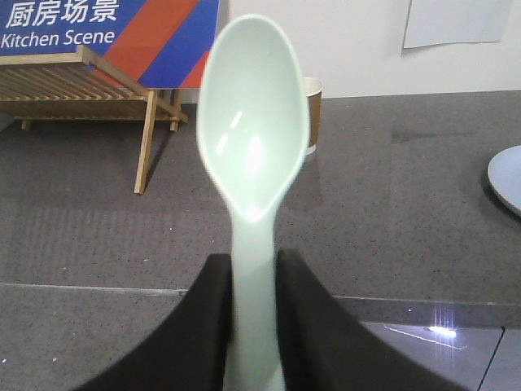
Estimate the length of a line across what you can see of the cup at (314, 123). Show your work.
True size ≈ 13.9 cm
Opposite edges: (313, 77), (315, 149)
Size in the image = √((315 − 313)² + (149 − 77)²) = 72 px
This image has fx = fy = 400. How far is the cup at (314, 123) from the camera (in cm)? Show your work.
Distance = focal length × true size ÷ size in the image = 400 × 13.9 ÷ 72 = 77.2 cm
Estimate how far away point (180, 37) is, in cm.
76.5
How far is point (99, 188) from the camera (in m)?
0.764
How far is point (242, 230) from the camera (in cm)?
11.5
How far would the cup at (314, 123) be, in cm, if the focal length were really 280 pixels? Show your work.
Distance = focal length × true size ÷ size in the image = 280 × 13.9 ÷ 72 = 54.1 cm
